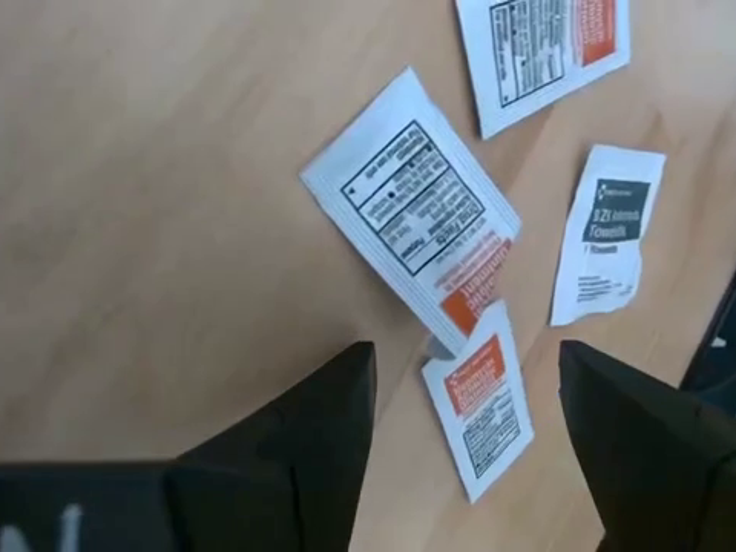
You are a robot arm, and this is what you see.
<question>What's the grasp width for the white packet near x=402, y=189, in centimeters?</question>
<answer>about 3.3cm</answer>
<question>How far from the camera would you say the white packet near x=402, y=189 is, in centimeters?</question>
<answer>about 10.4cm</answer>
